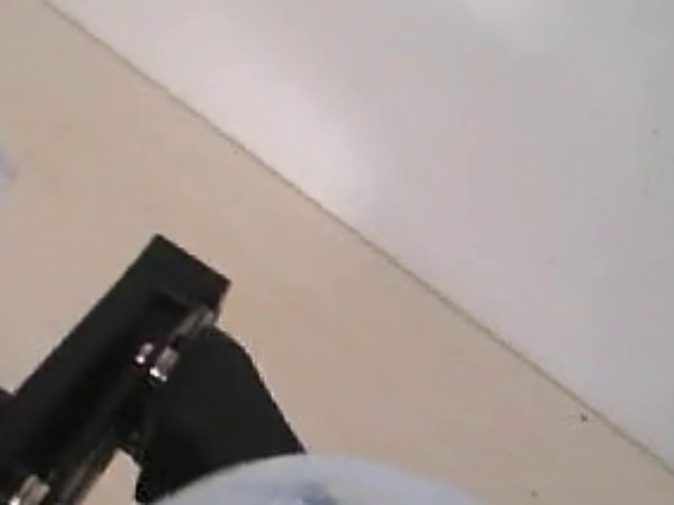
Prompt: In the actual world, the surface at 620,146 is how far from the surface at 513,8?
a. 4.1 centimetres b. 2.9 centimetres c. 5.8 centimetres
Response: c

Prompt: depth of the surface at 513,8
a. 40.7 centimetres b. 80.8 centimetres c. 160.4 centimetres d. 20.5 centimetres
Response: a

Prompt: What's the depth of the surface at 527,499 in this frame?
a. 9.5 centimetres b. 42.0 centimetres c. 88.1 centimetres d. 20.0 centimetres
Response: b

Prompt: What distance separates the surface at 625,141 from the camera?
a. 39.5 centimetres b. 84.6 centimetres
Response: a

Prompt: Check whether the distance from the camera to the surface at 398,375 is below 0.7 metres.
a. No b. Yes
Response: b

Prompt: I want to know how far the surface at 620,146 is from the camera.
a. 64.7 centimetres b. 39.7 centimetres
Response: b

